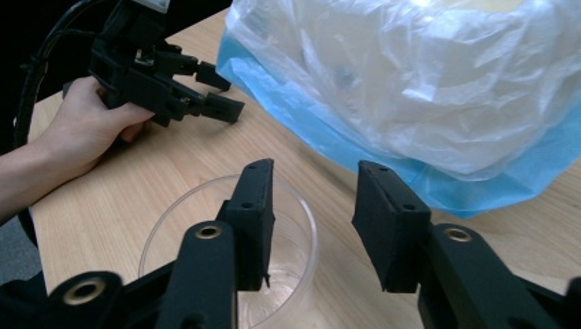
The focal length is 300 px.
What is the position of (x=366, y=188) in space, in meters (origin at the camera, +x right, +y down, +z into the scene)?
(0.025, 0.007, 0.096)

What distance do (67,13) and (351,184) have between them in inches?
10.88

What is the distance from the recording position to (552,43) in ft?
0.305

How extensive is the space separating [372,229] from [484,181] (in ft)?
0.182

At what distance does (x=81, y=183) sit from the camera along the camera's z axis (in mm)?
296

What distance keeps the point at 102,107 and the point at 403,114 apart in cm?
27.8

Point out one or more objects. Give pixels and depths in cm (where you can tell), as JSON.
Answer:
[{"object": "bag", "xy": [424, 103], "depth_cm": 10.2}, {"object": "cup", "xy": [292, 237]}]

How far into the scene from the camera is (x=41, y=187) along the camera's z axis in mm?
284

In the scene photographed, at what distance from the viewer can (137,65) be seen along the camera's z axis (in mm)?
254

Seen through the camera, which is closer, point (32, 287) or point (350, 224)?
point (350, 224)

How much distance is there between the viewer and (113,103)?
28.1cm

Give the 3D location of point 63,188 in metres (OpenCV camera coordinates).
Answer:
(-0.226, 0.023, 0.295)

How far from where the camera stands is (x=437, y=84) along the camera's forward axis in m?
0.098

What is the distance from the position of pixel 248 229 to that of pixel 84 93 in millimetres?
285

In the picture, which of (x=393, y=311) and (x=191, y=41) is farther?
(x=191, y=41)

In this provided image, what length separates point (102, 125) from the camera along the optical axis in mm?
271

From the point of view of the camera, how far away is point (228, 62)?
0.182 meters

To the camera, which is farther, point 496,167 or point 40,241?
point 40,241
